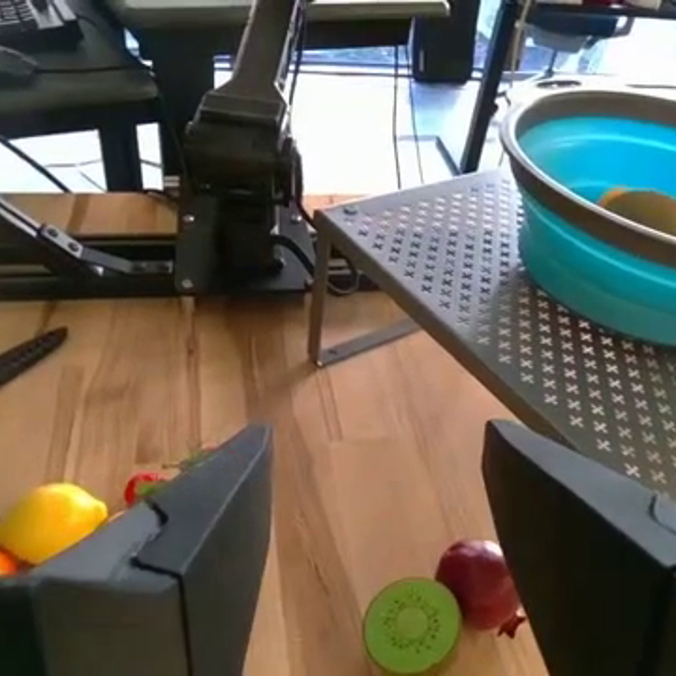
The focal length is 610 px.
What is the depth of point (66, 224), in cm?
60.1
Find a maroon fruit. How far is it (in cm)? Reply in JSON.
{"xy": [477, 571], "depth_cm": 32.2}
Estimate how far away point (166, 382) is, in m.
0.46
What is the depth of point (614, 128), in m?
0.40
